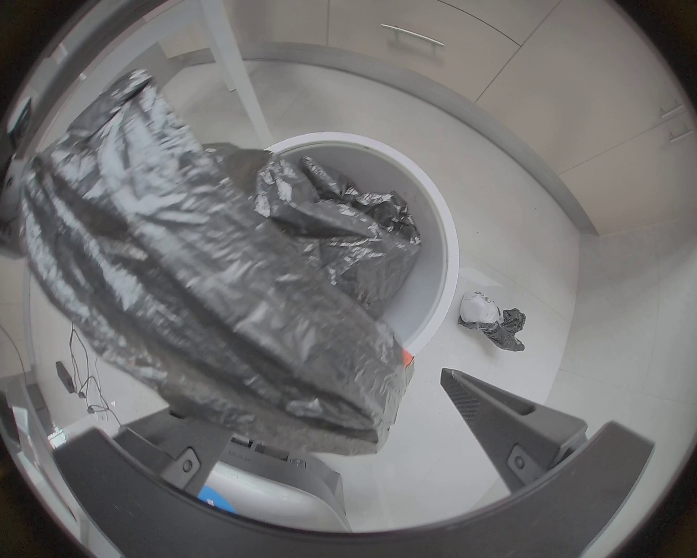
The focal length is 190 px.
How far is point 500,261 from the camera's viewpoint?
1.427ft

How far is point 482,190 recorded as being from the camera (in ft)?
1.44

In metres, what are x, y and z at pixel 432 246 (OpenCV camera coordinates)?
(0.087, -0.034, 0.184)

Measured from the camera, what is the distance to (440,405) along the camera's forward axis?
1.336ft

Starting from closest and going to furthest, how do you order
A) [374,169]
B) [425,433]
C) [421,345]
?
[421,345], [374,169], [425,433]

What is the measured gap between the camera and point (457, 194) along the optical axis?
1.410 feet

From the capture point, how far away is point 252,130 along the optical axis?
0.39 metres

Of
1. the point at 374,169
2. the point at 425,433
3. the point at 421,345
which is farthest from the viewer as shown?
the point at 425,433

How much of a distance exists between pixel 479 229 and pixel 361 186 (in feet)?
1.31

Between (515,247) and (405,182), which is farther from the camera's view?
(515,247)

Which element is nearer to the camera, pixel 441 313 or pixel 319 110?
pixel 441 313

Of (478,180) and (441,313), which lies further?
(478,180)

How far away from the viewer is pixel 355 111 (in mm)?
417

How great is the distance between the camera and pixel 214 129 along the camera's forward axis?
0.38 meters

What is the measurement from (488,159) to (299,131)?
578mm

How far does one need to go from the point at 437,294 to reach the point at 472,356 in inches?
15.80

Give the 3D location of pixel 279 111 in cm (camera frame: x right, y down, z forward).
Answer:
(-19.3, -47.0, 39.9)

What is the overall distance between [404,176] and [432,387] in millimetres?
468

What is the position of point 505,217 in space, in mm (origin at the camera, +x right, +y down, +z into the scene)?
(470, -187, 444)

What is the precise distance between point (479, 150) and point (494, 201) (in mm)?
182

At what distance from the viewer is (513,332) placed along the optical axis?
0.34 m

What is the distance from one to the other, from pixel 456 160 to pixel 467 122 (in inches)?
8.00

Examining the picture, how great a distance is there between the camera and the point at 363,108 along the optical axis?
1.379 ft
